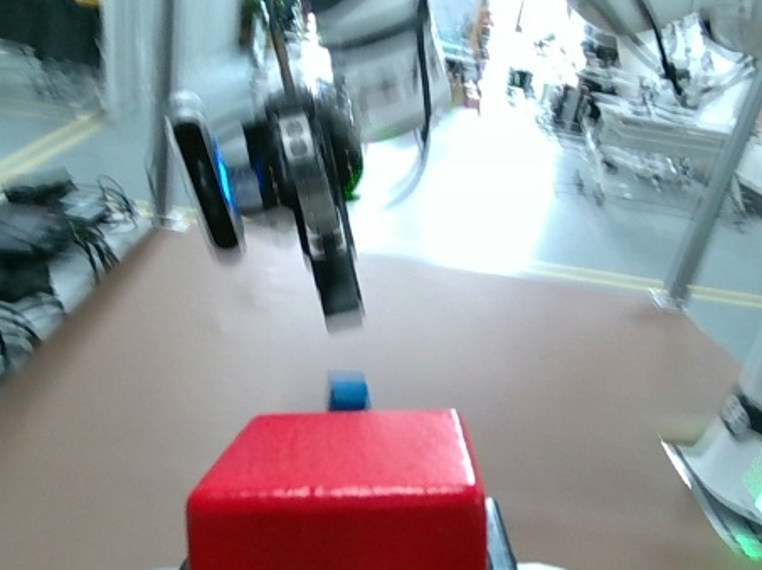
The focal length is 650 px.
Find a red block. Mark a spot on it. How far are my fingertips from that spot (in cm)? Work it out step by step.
Where the fingertips would meet: pixel (359, 534), depth: about 16.4 cm
Red block: pixel (337, 523), depth: about 11.0 cm
Forward = object depth - fingertip depth = 11.0 - 16.4 = -5.4 cm
Right of the fingertips: about 0.0 cm
Down from the fingertips: about -2.2 cm
Total distance = sqrt(forward^2 + right^2 + down^2) = sqrt((-5.4)^2 + 0.0^2 + (-2.2)^2) = 5.8 cm
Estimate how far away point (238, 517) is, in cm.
11.0
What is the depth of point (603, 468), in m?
0.925
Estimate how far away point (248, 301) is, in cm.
118.6
